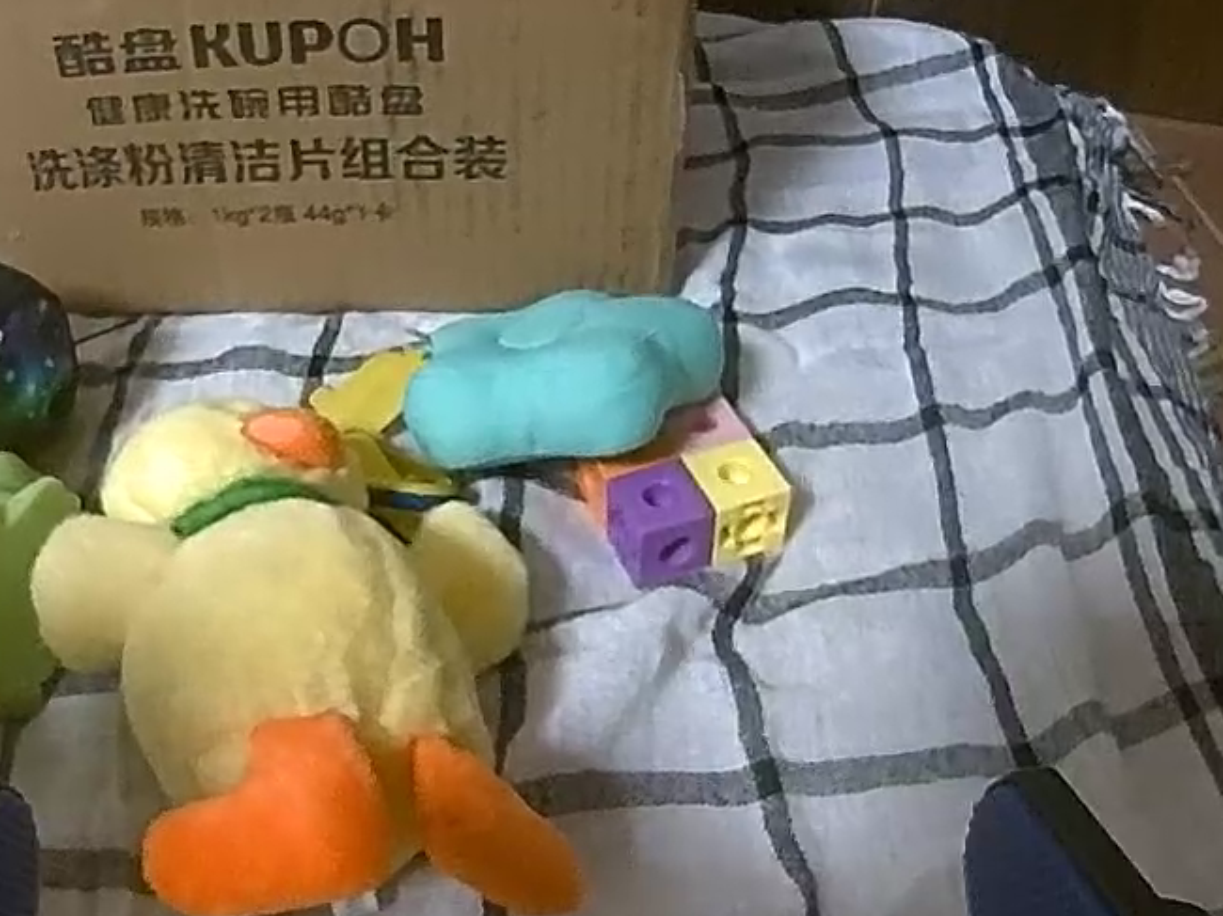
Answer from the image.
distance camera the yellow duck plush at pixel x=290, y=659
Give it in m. Depth: 0.183m.
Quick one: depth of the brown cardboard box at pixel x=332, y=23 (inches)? Depth: 10.7in.
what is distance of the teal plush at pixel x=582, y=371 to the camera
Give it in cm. It's roughly 25.5cm from the lens.
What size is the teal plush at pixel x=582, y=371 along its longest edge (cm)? It comes to about 7.6cm.
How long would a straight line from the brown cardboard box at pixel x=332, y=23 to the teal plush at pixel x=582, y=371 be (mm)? Straight line: 108mm.
